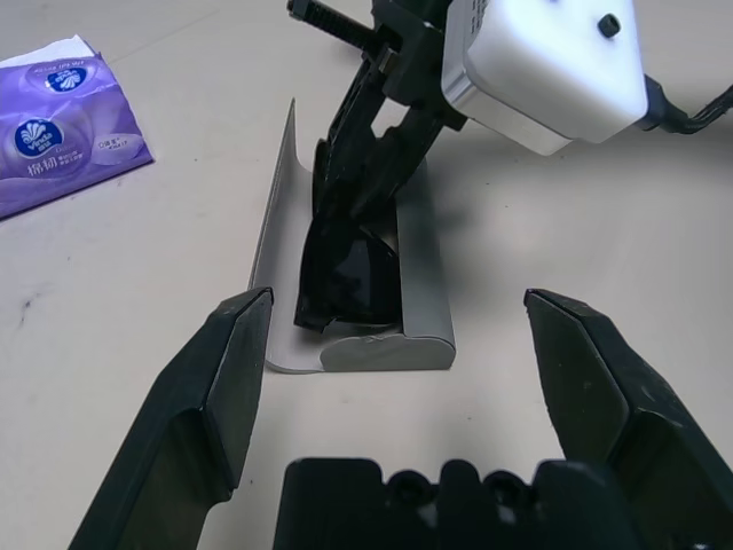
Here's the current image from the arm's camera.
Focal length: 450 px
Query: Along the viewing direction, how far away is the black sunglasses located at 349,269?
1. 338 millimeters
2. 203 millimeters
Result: 2. 203 millimeters
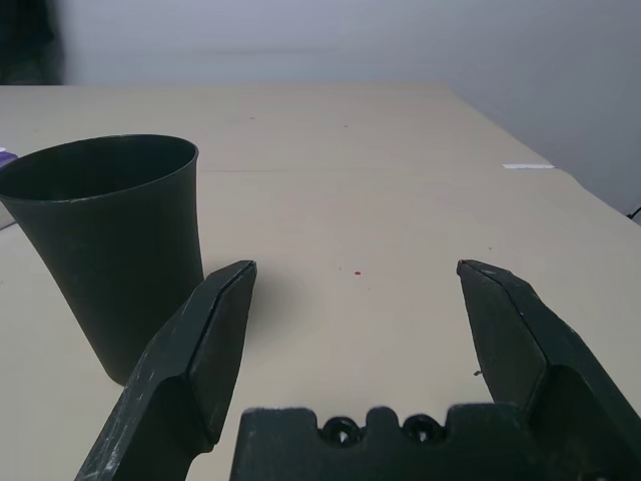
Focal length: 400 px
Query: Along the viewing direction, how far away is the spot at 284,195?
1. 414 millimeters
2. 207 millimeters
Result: 1. 414 millimeters
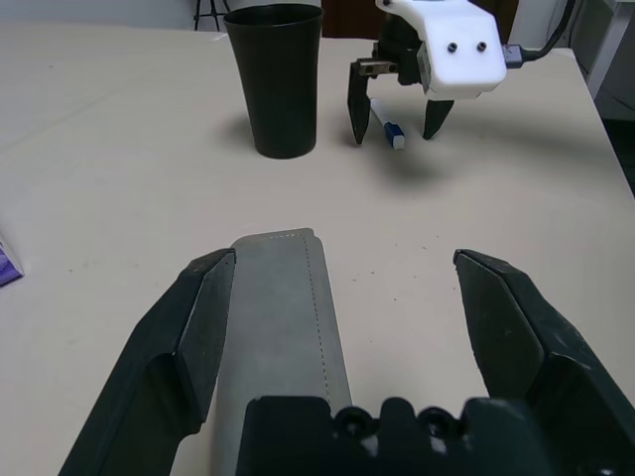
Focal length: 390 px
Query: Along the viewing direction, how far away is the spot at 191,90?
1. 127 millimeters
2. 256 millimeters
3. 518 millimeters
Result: 3. 518 millimeters
